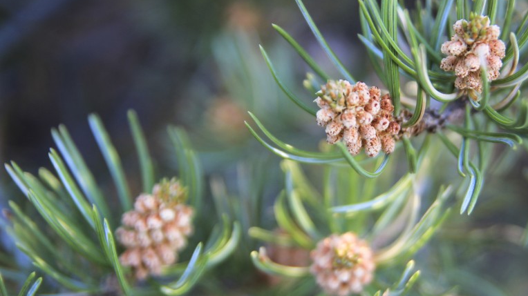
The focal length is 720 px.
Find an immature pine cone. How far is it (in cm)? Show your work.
Position in the image: (155, 229)
Edges: (135, 276), (177, 181)
Apparent span = √((177 - 135)² + (276 - 181)²) = 104 px
Actual span ≈ 2.6 cm
Depth = focal length × actual span / apparent span = 720 × 2.6 / 104 = 18.0 cm
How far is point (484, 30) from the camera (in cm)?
14.7
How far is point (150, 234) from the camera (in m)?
0.177
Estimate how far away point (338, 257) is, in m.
0.176
